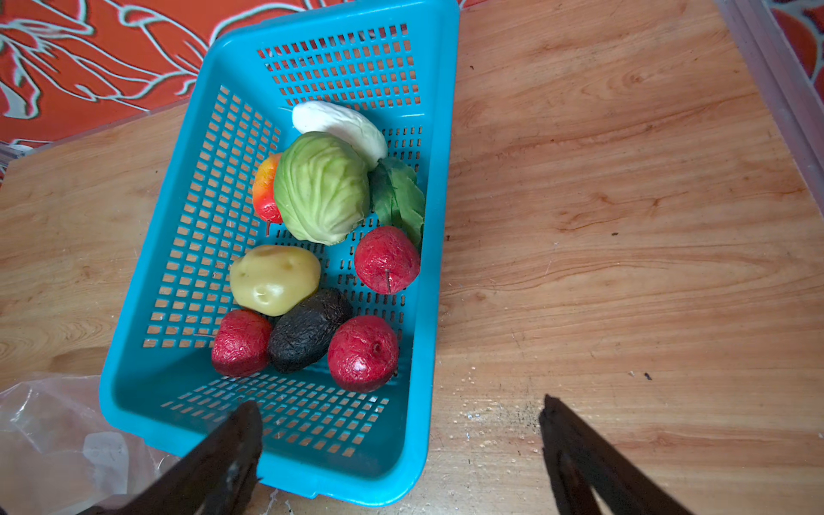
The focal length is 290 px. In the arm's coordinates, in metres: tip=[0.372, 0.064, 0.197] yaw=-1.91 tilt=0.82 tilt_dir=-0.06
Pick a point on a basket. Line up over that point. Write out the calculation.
Basket: at (429, 223)
Going straight down, the gripper lands at: (438, 385)
Error right in the picture ≈ -0.001 m
Error up in the picture ≈ 0.092 m
Picture right, in the arm's axes = (cos(yaw), sin(yaw)) = (cos(-1.91), sin(-1.91)) = (-0.333, -0.943)
Picture up, in the arm's axes = (-sin(yaw), cos(yaw)) = (0.943, -0.333)
Move = error right × picture right + error up × picture up = -0.001 × (-0.333, -0.943) + 0.092 × (0.943, -0.333) = (0.087, -0.030) m
Goal = tip + move = (0.372, 0.064) + (0.087, -0.030) = (0.459, 0.034) m
Distance to move = √(0.087² + (-0.030)²) = 0.092 m
Lined up before moving (within 0.02 m)? 0.092 ≥ 0.02, so no
